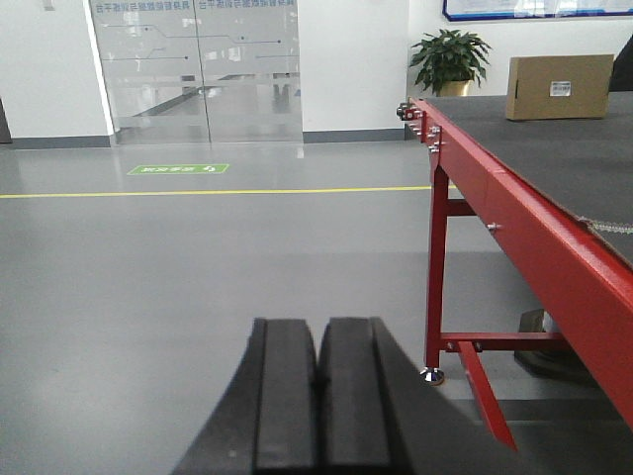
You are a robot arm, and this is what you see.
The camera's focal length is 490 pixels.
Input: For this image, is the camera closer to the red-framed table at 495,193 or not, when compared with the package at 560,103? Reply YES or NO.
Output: YES
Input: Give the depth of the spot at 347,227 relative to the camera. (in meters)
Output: 2.55
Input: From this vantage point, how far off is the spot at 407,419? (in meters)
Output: 0.08
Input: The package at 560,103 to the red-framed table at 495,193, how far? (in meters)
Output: 0.61
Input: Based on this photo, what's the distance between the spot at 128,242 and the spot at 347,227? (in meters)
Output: 1.11
